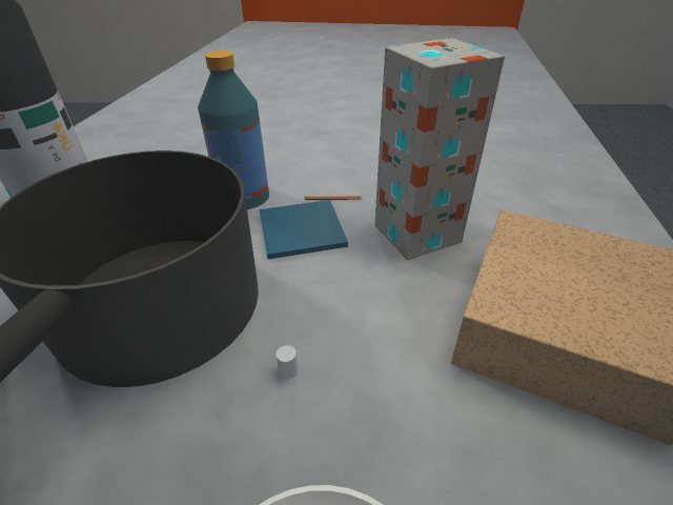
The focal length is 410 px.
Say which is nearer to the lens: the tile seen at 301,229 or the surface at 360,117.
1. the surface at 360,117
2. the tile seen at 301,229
2. the tile seen at 301,229
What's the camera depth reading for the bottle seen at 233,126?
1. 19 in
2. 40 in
1. 19 in
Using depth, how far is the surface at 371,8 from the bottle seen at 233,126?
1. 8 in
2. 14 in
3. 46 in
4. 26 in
3. 46 in
